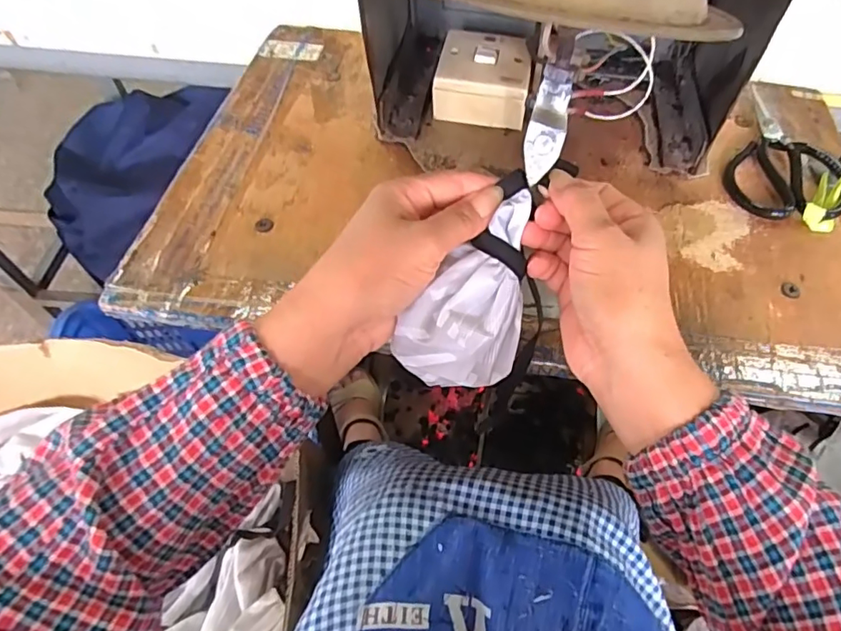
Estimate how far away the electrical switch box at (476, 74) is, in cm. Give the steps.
Edge pixels: (482, 32), (482, 126)
Actual size ≈ 8.9 cm
Size in the image = 126 − 32 = 94 px
Focal length ≈ 540 px
Distance = focal length × actual size ÷ size in the image = 540 × 8.9 ÷ 94 = 51.1 cm
